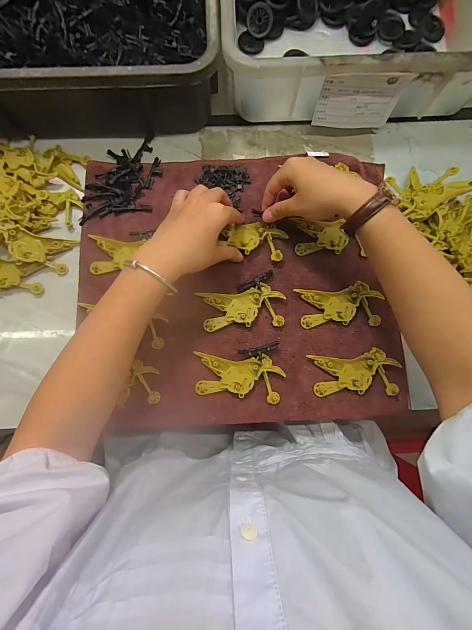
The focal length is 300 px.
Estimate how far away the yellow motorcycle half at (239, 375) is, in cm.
35.2
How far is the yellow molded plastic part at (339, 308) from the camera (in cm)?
37.0
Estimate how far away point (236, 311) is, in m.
0.364
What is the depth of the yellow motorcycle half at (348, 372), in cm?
35.6
